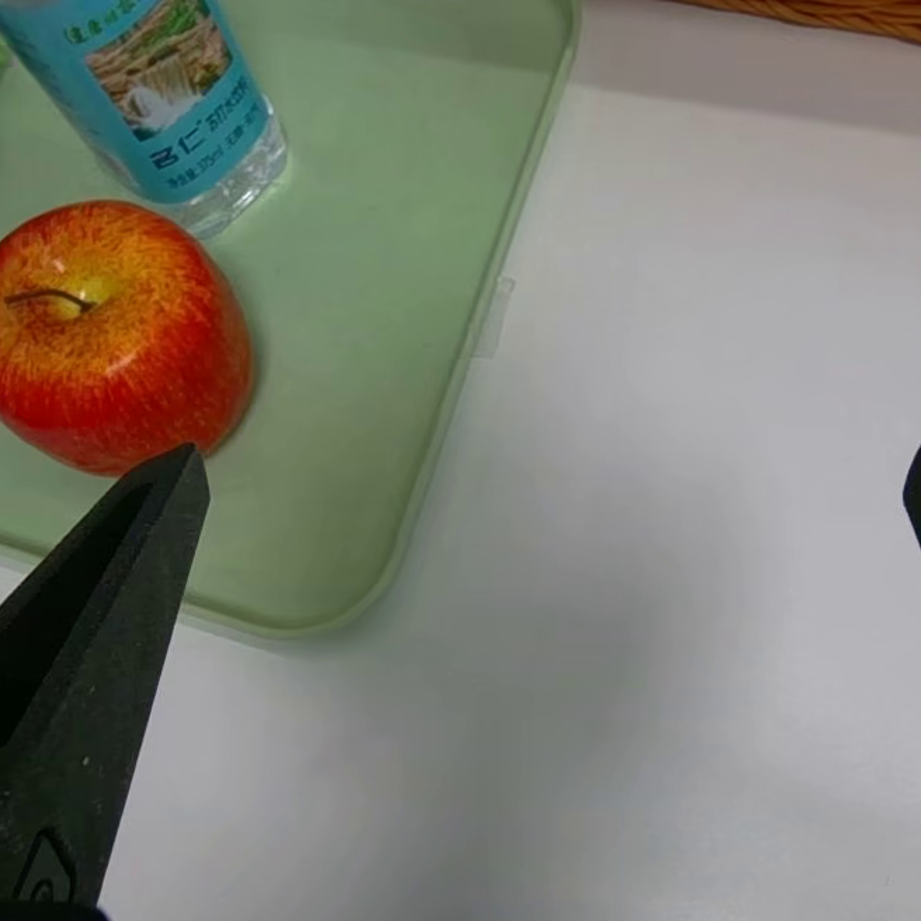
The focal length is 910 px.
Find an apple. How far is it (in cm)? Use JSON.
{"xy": [103, 334], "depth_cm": 24.3}
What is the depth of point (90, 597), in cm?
8.9
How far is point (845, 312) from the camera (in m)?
0.292
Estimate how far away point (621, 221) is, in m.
0.313
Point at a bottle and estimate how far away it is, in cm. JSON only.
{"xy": [134, 61], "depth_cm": 25.7}
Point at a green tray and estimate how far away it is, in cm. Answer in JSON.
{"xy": [407, 82], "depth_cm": 34.1}
